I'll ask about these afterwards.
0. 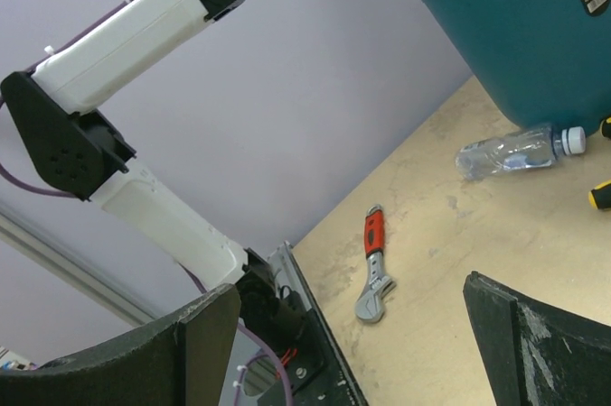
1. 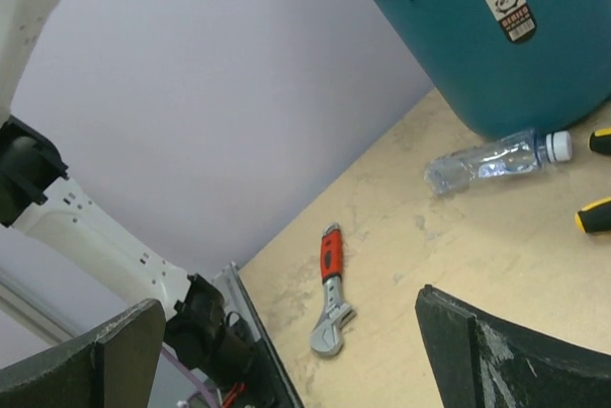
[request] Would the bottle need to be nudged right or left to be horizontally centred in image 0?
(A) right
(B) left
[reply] (B)
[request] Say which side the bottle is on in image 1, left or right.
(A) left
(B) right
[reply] (B)
